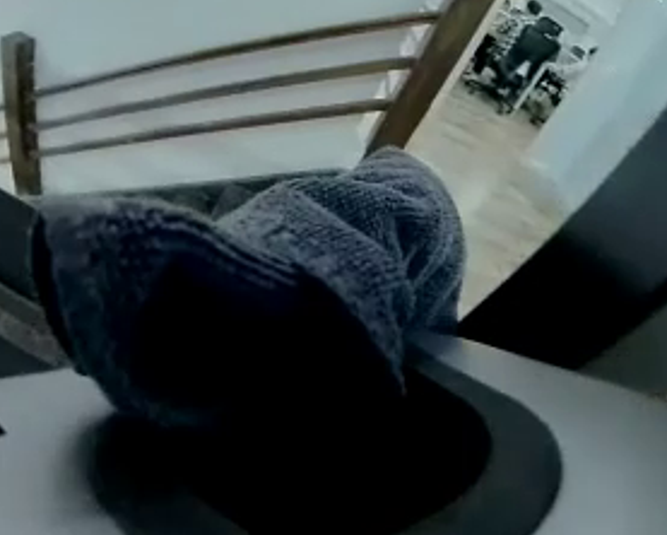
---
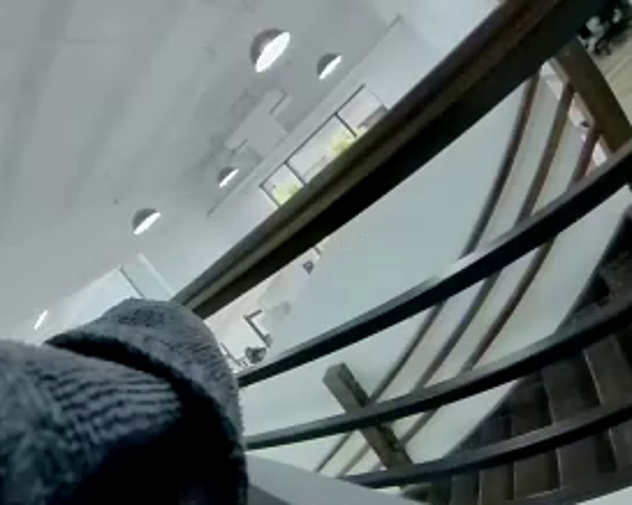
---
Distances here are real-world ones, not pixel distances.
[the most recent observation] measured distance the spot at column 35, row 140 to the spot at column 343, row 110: 5.98 m
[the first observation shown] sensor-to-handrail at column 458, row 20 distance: 1.05 m
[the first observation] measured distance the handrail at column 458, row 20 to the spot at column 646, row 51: 1.98 m
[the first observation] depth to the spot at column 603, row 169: 2.19 m
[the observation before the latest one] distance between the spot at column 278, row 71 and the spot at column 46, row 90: 1.36 m
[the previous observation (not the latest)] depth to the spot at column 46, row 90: 1.53 m
